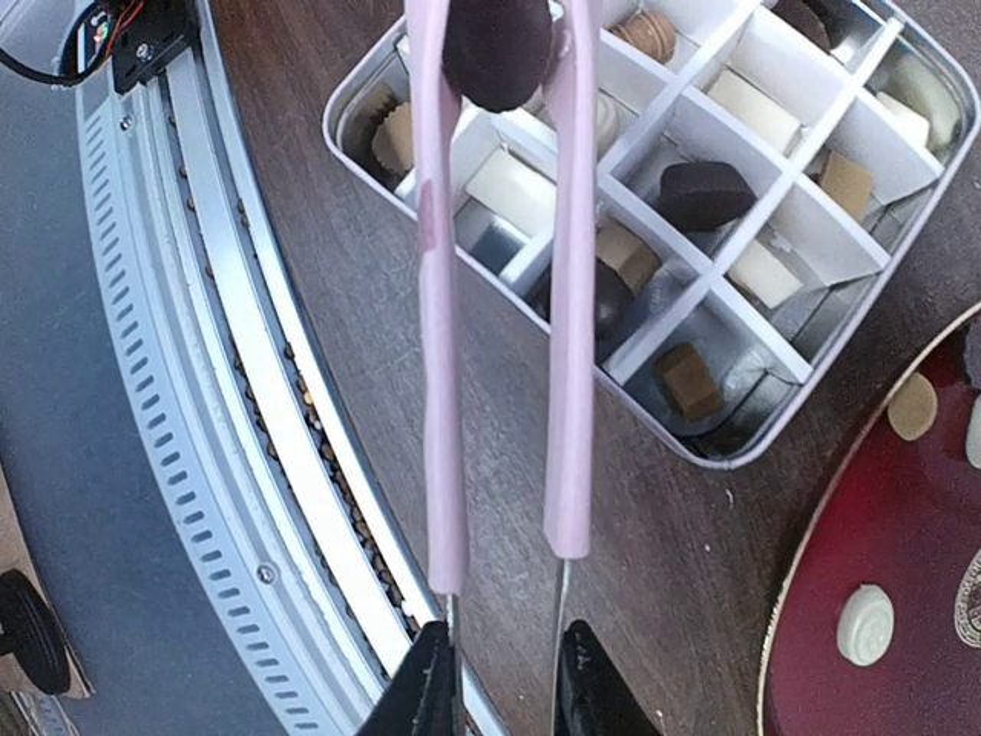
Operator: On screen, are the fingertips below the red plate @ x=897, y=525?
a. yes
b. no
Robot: a.
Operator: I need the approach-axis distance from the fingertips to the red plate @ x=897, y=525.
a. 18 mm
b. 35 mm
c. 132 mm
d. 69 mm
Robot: d.
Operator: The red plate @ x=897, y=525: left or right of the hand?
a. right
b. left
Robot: a.
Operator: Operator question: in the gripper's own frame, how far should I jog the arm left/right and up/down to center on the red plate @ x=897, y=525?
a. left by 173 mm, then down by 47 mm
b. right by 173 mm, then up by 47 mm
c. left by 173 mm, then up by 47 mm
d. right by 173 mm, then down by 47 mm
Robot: d.
